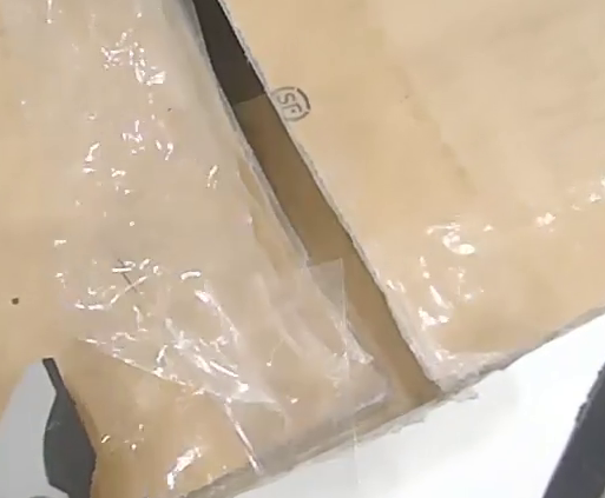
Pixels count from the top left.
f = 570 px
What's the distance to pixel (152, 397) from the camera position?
~11.5 centimeters

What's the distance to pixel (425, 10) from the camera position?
~16.1 centimeters

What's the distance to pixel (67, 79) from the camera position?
~14.2 centimeters

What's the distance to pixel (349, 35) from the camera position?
~15.3 centimeters

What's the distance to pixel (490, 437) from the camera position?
~28.6 centimeters

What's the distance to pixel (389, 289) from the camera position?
~12.5 centimeters

